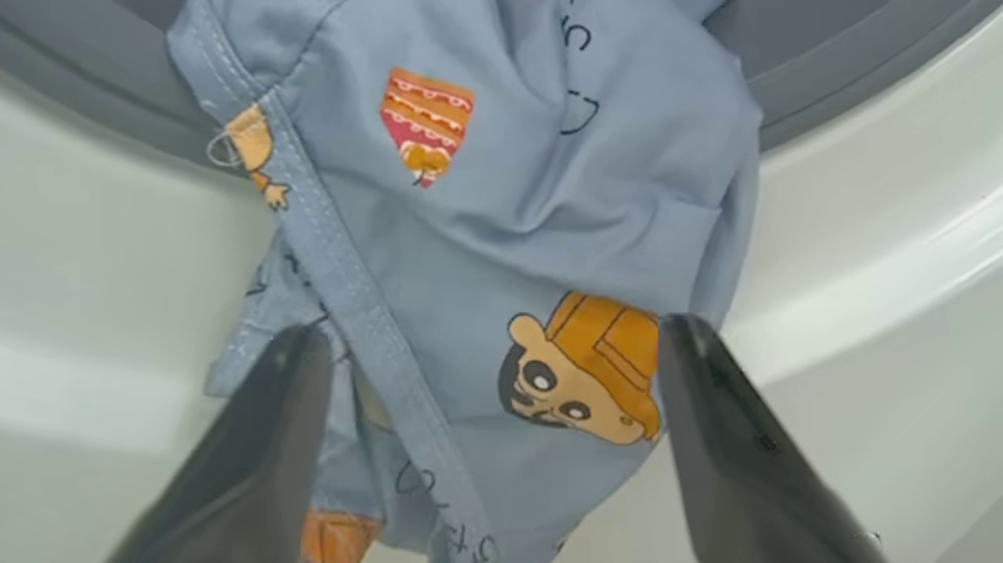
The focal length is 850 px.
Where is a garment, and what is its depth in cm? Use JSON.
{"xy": [486, 124], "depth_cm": 16.5}
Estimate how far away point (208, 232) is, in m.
0.202
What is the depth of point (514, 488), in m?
0.205
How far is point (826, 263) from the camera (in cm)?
26.9
